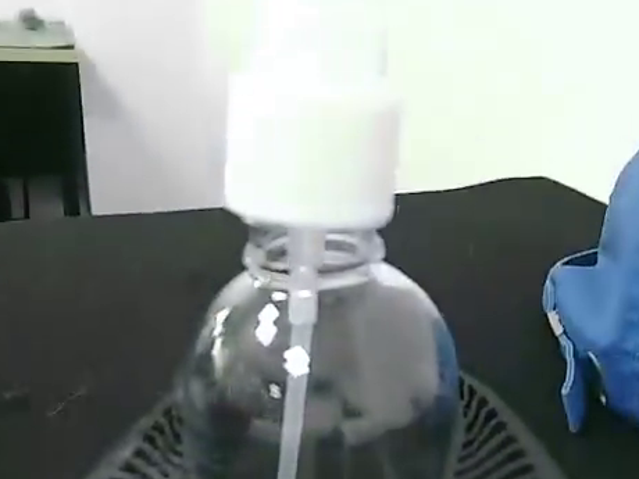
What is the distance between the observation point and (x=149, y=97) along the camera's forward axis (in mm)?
1822

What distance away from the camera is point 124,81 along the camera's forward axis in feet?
5.97

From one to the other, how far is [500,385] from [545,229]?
15.4cm

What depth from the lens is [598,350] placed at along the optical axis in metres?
0.21

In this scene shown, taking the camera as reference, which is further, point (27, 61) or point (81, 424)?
point (27, 61)

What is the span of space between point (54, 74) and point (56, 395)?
1.71m

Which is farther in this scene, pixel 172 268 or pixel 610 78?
pixel 610 78

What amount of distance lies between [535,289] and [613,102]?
0.36m

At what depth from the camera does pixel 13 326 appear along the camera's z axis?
241 millimetres

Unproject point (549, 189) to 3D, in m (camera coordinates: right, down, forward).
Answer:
(0.149, -0.032, 0.402)

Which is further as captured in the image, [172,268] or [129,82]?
[129,82]

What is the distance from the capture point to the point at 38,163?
181.6 cm

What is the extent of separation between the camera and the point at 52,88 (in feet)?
5.71

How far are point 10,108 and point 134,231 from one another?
1.63 meters

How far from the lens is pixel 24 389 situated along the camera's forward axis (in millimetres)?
208

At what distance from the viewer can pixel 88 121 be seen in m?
1.89

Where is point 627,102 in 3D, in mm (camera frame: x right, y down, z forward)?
(270, -121, 546)

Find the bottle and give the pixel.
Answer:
[316, 385]
